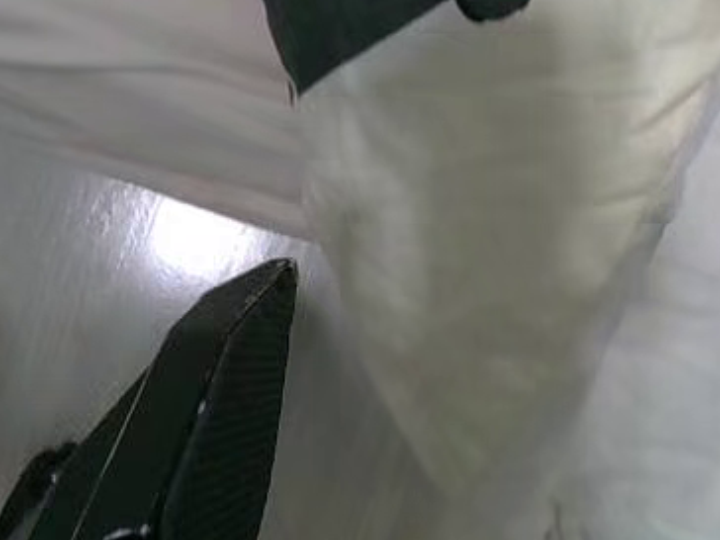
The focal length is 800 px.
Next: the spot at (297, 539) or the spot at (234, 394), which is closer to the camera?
The spot at (234, 394) is nearer the lens.
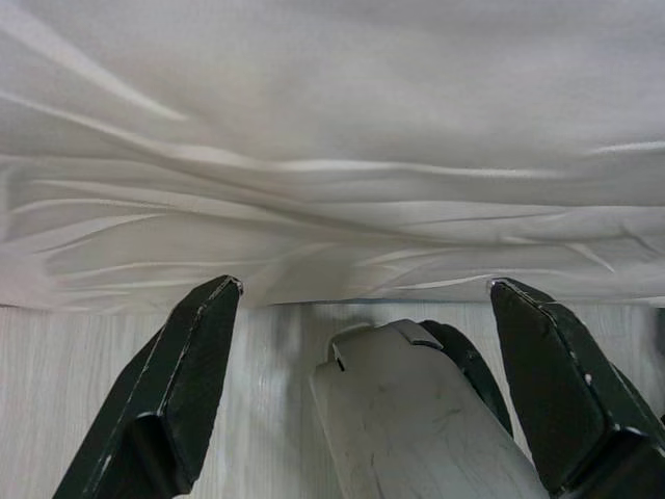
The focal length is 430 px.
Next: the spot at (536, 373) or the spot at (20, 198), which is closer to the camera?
The spot at (536, 373) is nearer the lens.
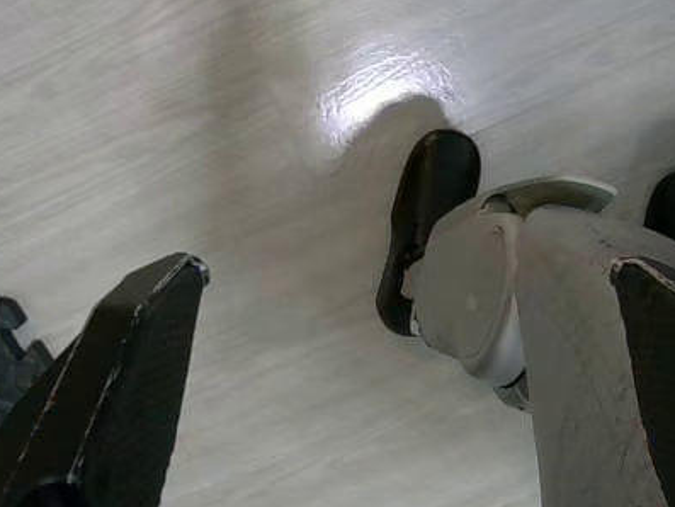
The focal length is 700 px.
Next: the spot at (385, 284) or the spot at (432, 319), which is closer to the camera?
The spot at (432, 319) is nearer the lens.
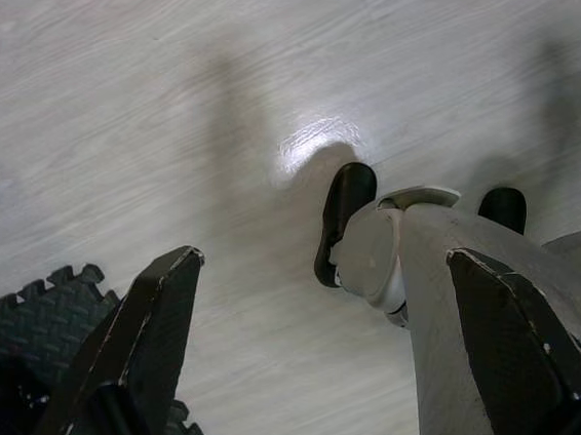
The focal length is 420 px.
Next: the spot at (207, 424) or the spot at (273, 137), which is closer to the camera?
The spot at (273, 137) is nearer the lens.
